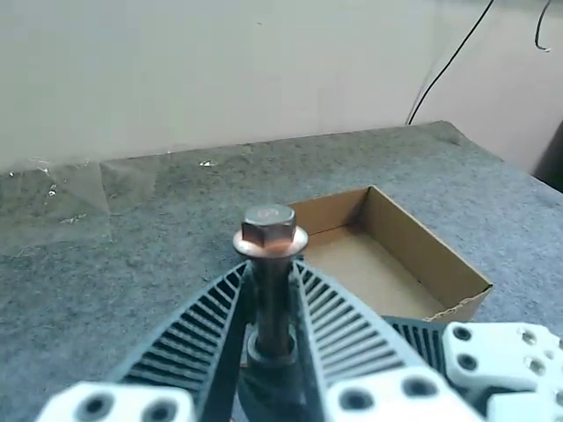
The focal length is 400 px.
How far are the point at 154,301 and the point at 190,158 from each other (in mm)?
233

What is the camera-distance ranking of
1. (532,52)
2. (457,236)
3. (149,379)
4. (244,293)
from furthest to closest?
(532,52) → (457,236) → (244,293) → (149,379)

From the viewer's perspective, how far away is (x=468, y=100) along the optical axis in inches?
30.42

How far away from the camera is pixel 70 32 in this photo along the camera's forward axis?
1.253 ft

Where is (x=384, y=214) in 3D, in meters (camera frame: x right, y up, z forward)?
(0.107, -0.004, 0.410)

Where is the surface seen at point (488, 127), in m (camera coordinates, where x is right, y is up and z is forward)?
(0.450, 0.182, 0.865)

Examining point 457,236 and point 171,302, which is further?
point 457,236

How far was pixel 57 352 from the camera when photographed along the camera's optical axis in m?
0.271

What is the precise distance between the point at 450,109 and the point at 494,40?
135mm

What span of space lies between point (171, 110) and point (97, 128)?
8.5 cm

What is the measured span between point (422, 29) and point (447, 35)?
6.2 cm

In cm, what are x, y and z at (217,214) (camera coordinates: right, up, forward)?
(-6.9, -0.3, 42.3)

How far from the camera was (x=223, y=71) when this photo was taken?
484 mm

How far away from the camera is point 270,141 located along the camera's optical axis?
580 mm

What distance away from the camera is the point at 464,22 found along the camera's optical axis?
0.642 metres

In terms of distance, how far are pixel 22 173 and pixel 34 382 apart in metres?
0.253

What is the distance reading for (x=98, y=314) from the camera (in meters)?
0.301

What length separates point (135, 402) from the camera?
0.232 feet

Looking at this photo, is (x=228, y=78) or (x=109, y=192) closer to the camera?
(x=109, y=192)

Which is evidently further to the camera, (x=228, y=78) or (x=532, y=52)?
(x=532, y=52)

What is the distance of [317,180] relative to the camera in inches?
20.24

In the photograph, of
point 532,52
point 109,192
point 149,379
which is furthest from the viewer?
point 532,52

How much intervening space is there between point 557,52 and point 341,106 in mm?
561
